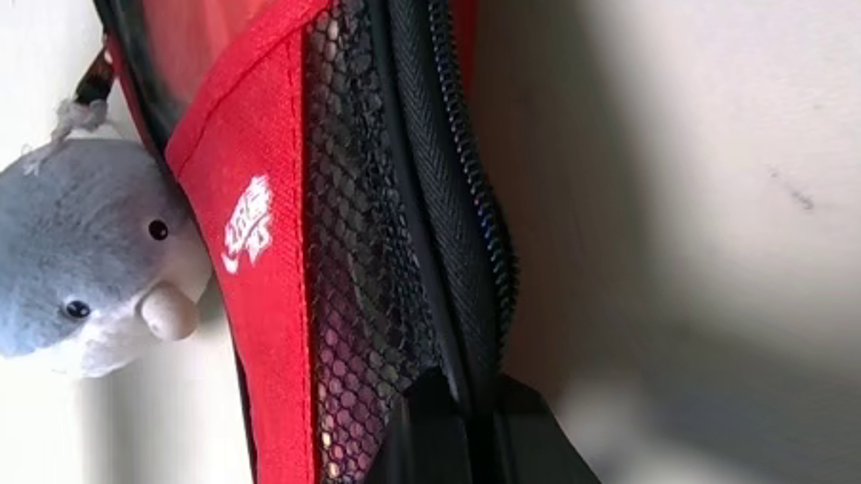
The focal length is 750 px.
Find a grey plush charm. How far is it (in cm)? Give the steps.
Pixel: (86, 256)
Edge pixels: (31, 152), (128, 361)
Span in the image = sqrt((128 - 31)**2 + (361 - 152)**2) = 230 px
True span ~ 6.8 cm
Distance from the camera = focal length * true span / span in the image = 750 * 6.8 / 230 = 22.2 cm
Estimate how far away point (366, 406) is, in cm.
14.9
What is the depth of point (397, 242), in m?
0.13
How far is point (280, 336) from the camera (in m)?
0.17
